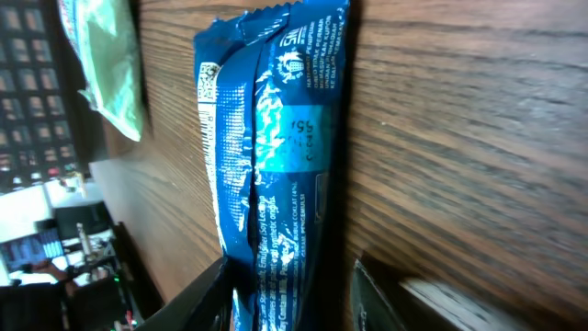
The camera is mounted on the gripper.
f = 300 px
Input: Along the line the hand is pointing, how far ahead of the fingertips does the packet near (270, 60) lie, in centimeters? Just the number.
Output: 0.6
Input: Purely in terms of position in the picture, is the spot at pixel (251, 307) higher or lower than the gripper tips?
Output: lower
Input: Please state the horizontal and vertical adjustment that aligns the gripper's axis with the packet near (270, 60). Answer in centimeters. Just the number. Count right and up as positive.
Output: (-0.5, 6.4)
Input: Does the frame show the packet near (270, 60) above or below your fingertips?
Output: above
